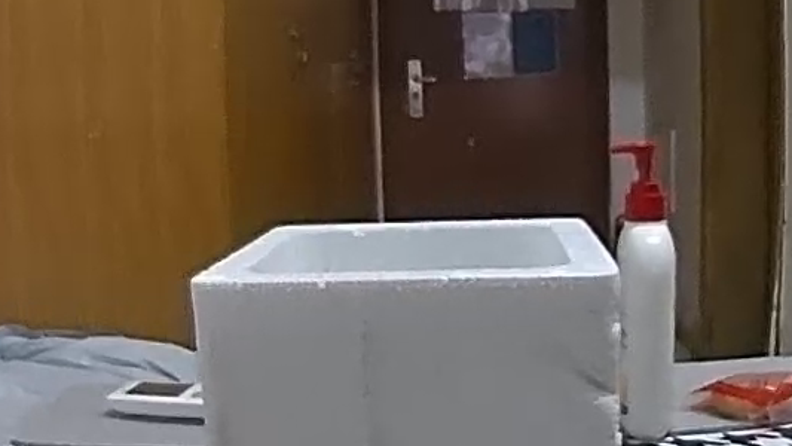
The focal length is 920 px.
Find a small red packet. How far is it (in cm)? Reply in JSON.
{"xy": [760, 393], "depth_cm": 63.3}
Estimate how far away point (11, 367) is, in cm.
145.1
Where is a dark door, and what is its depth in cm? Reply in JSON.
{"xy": [492, 36], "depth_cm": 406.9}
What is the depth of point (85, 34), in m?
1.51
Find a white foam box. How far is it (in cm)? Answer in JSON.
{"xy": [418, 422], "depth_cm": 37.0}
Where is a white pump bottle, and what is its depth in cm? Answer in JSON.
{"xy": [648, 296], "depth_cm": 59.6}
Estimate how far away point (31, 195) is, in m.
1.54
